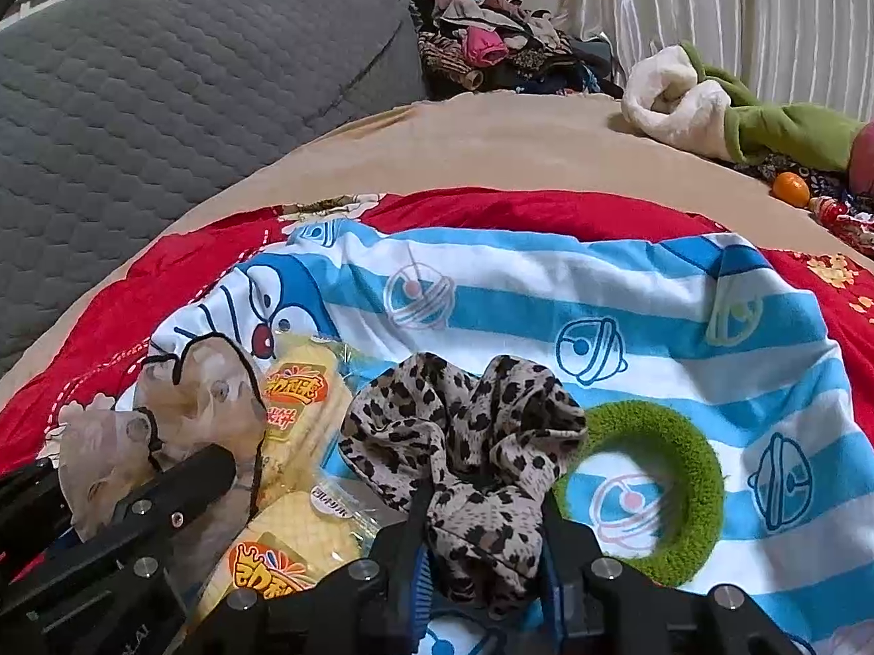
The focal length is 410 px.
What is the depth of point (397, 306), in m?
0.20
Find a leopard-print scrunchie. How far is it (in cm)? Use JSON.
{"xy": [464, 428], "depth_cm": 12.2}
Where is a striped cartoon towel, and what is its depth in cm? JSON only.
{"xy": [656, 348], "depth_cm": 18.6}
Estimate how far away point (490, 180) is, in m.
0.41
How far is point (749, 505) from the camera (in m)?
0.14
